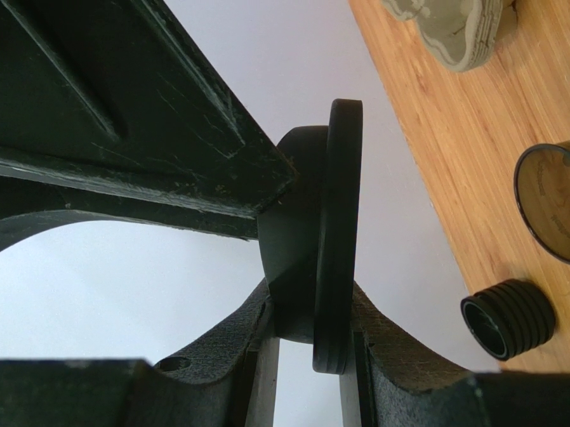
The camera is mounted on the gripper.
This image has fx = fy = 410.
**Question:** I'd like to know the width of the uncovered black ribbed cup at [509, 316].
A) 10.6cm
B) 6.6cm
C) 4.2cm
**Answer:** A

